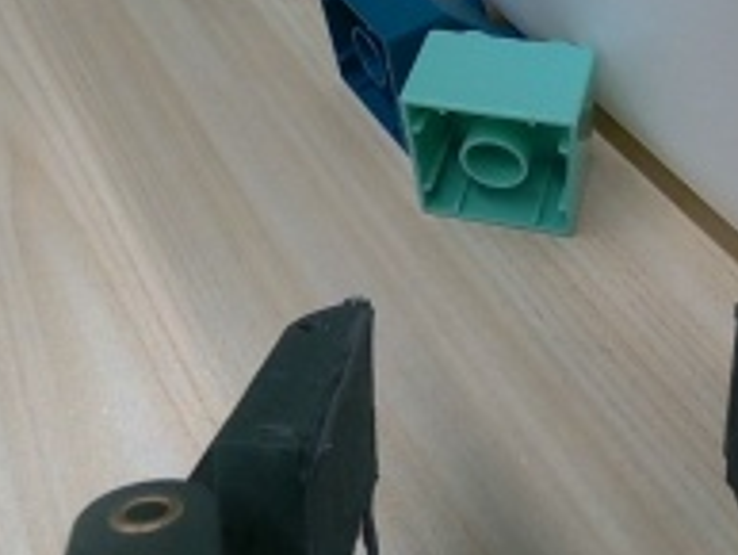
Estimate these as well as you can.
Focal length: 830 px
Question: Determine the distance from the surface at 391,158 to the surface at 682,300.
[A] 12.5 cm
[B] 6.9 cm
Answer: B

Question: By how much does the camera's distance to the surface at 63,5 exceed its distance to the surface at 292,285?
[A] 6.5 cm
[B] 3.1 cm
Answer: A

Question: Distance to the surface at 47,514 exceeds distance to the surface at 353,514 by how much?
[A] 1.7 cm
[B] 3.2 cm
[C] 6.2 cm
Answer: C

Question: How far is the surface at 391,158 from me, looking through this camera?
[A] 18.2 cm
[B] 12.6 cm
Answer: A

